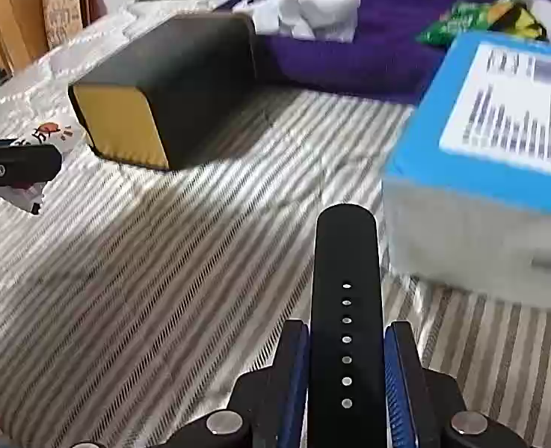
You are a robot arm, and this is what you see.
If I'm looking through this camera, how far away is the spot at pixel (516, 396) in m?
0.151 metres
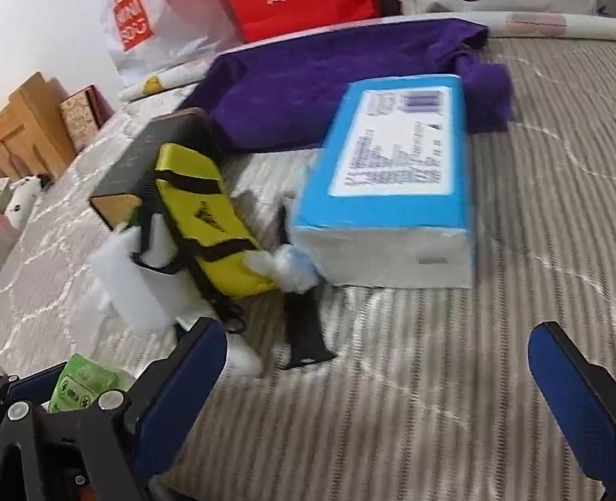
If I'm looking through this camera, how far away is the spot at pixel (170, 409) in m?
0.083 metres
